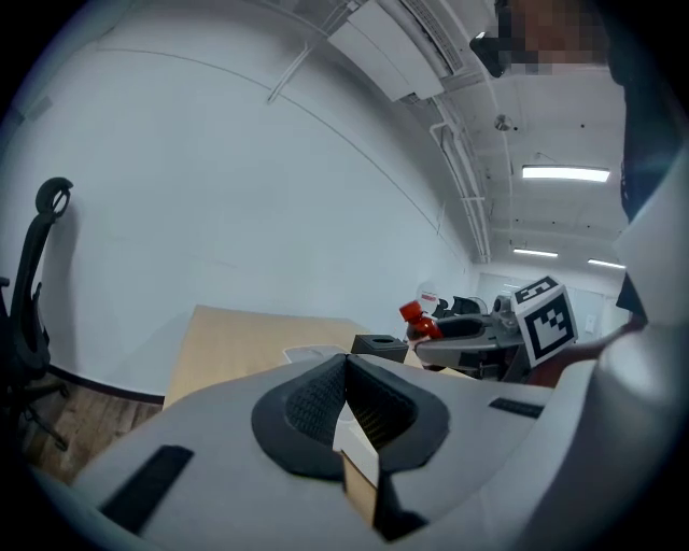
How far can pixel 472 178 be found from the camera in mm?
1616

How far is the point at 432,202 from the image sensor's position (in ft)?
6.823

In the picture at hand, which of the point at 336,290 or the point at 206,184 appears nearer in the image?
the point at 206,184

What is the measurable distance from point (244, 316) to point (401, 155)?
2041 millimetres

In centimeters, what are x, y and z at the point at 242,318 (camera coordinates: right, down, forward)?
(-49.0, 20.8, 68.3)

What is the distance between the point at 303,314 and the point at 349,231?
69.1 cm

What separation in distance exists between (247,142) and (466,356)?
1.173 m

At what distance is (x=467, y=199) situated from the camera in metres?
2.004

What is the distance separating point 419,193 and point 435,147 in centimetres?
115.6

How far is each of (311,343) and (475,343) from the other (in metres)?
0.621

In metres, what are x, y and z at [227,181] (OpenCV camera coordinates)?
(-0.606, -0.479, 0.657)

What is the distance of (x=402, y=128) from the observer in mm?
1462

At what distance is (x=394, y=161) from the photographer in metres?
1.442

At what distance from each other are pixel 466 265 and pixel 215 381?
5.064m

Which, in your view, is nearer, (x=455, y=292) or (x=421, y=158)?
(x=421, y=158)

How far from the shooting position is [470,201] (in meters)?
2.109

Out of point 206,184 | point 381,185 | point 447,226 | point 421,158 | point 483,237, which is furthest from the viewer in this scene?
point 483,237

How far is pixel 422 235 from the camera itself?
1.973 meters

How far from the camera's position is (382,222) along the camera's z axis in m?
1.436

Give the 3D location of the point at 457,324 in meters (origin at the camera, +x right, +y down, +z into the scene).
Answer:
(0.174, 0.078, 0.219)

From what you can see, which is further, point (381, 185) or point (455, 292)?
point (455, 292)

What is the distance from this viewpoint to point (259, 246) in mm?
826

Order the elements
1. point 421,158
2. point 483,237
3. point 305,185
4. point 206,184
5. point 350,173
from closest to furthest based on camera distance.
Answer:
point 206,184 → point 305,185 → point 350,173 → point 421,158 → point 483,237
